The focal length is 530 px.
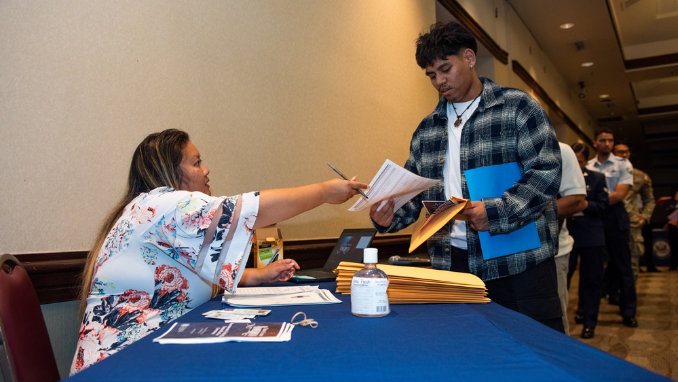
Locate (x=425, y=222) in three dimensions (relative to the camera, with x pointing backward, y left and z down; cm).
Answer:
(-157, -26, 9)

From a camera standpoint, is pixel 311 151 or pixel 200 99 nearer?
pixel 200 99

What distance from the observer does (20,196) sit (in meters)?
1.63

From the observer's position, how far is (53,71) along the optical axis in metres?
1.73

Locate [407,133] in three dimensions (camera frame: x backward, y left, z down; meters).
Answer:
(-4.11, -0.53, -0.45)

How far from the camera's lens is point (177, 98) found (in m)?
2.14

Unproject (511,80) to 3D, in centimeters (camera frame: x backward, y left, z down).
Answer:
(-655, -214, -137)

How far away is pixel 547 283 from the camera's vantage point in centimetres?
172

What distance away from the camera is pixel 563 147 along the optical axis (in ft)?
9.86

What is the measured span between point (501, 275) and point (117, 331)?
1158mm

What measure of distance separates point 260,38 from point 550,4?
536cm

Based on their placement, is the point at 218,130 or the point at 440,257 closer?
the point at 440,257

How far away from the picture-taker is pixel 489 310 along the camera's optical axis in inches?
48.5

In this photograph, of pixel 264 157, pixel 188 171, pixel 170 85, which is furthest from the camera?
pixel 264 157

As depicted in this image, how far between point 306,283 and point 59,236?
845 mm

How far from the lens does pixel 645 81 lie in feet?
36.1

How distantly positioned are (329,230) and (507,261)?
1583 millimetres

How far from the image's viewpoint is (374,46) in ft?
12.0

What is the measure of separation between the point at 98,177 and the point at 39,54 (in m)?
0.43

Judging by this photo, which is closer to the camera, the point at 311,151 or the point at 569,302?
the point at 311,151

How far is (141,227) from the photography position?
1.32m

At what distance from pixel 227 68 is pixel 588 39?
7.29 meters

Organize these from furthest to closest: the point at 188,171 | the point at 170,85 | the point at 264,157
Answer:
the point at 264,157
the point at 170,85
the point at 188,171
